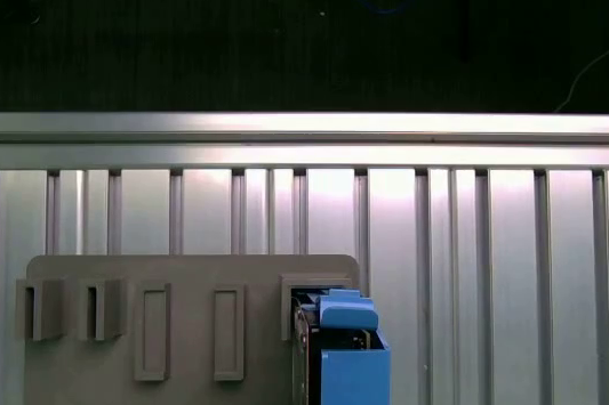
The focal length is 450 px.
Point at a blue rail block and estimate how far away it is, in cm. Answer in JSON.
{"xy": [343, 309], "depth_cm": 13.0}
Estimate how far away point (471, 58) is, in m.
1.132
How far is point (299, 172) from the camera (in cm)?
29.5
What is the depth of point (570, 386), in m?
0.294
